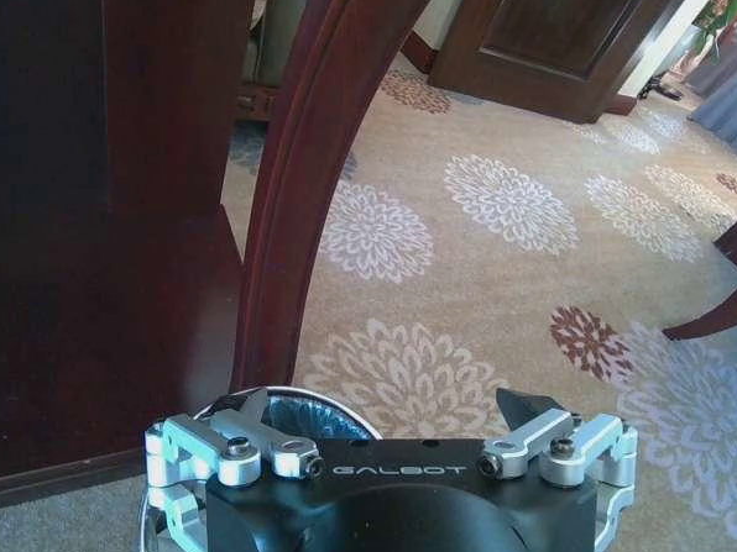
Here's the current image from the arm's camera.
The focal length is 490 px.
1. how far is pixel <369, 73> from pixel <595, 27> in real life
That's roughly 188.0 centimeters.
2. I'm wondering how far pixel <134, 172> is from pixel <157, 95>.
~13.2 centimeters
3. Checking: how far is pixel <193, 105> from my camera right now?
71.0 centimeters or so.
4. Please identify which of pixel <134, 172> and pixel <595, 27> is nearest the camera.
Pixel <134, 172>, it seems.
